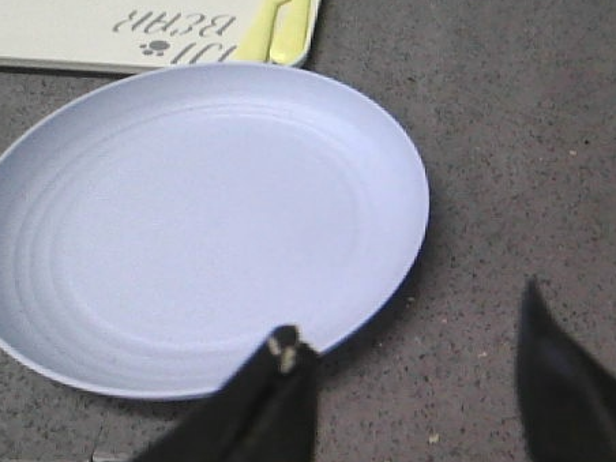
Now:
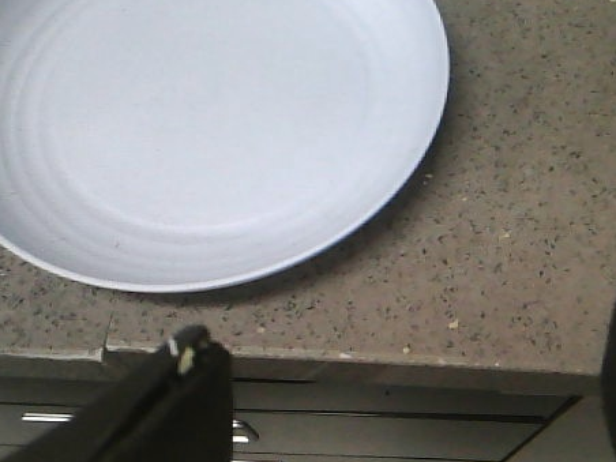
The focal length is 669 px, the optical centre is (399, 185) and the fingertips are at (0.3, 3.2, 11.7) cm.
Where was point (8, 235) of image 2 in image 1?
[15, 345]
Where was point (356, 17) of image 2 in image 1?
[347, 163]
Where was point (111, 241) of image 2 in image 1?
[108, 356]
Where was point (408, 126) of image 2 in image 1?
[392, 253]
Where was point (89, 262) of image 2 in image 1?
[87, 373]
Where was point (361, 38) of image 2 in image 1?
[352, 181]
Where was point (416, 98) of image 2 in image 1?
[399, 229]
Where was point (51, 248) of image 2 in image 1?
[52, 360]
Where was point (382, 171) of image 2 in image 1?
[365, 293]
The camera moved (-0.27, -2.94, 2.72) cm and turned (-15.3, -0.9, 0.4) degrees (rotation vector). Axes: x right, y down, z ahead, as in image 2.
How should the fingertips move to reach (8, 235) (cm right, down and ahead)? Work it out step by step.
Same point in image 1: (15, 345)
Lens distortion: small
Corrected for the turn = (15, 345) rotated by (15.3, 0.9, -0.4) degrees = (40, 165)
Parallax in y = 165 − 235 = -70 px
Pixels from centre = 165 − 185 = -20 px
Depth = (focal length × move down − pixels from centre × move ahead) / parallax = (669 × (-2.94) − (-20) × 2.72) / (-70) = (-1966.86 − (-54.4)) / (-70) = -1912.46 / (-70) = 27.3 cm
Right of the camera ≈ -15.7 cm
Down from the camera ≈ 2.0 cm
From the fingertips = (right, down, depth) − fingertips = (-15.7, 2.0, 27.3) − (0.3, 3.2, 11.7) = (-16.0, -1.2, 15.6) cm
Between the fingers? no
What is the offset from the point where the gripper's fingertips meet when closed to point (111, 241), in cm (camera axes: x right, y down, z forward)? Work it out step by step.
Same point in image 1: (108, 356)
Lens distortion: small
Corrected for the turn = (108, 356) rotated by (15.3, 0.9, -0.4) degrees = (130, 175)
Parallax in y = 175 − 241 = -66 px
Pixels from centre = 175 − 185 = -10 px
Depth = (focal length × move down − pixels from centre × move ahead) / parallax = (669 × (-2.94) − (-10) × 2.72) / (-66) = (-1966.86 − (-27.2)) / (-66) = -1939.66 / (-66) = 29.4 cm
Right of the camera ≈ -12.5 cm
Down from the camera ≈ 2.4 cm
From the fingertips = (right, down, depth) − fingertips = (-12.5, 2.4, 29.4) − (0.3, 3.2, 11.7) = (-12.8, -0.8, 17.7) cm
Between the fingers? no
